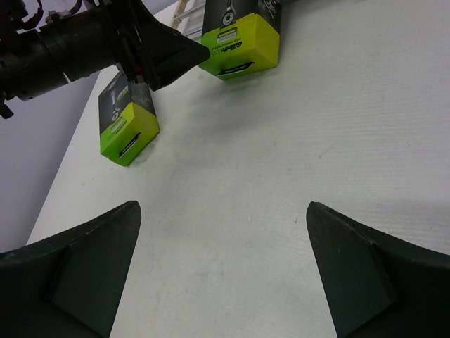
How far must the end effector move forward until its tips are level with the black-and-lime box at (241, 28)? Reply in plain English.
About 26.8cm.
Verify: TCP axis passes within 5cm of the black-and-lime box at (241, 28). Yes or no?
Yes.
